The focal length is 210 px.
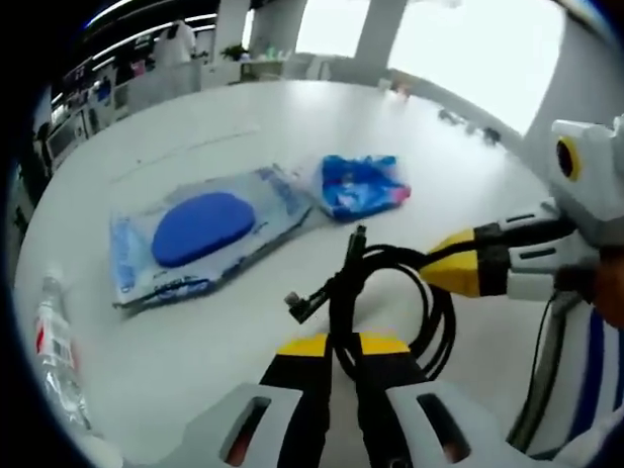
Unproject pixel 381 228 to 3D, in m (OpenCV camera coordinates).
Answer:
(0.077, -0.006, 0.229)

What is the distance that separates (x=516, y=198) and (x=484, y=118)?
167.0 centimetres

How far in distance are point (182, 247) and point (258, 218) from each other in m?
0.08

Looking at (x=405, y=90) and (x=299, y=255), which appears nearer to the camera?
(x=299, y=255)

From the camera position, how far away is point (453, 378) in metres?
0.12

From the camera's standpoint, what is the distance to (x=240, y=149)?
0.31 meters

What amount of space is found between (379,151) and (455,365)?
1.182 feet

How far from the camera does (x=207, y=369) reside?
11.9cm

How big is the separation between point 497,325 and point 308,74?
3.03 metres

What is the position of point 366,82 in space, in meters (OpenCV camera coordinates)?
(0.643, -1.987, 2.222)

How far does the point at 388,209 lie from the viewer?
252 mm

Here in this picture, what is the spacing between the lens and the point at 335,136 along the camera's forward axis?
37.8 cm

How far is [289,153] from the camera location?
31.5 centimetres

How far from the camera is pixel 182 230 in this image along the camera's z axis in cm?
17.9

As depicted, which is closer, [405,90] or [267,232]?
[267,232]

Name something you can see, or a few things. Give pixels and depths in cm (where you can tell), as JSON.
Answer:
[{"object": "black cable coil", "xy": [396, 306]}, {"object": "water bottle", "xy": [55, 347]}, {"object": "blue tissue pack", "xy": [361, 183], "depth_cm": 25.8}]

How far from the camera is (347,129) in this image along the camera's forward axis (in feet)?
1.37

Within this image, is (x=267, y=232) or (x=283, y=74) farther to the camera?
(x=283, y=74)
